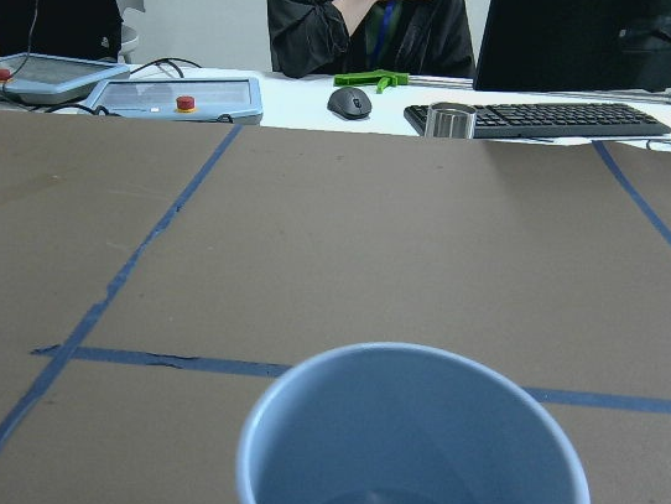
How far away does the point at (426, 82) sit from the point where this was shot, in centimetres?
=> 124.3 centimetres
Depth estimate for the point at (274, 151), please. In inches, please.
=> 23.3 inches
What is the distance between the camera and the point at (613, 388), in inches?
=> 12.1 inches
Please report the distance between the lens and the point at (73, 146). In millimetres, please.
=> 583 millimetres
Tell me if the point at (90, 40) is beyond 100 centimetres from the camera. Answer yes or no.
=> Yes
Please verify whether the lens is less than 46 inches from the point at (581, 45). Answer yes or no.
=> Yes
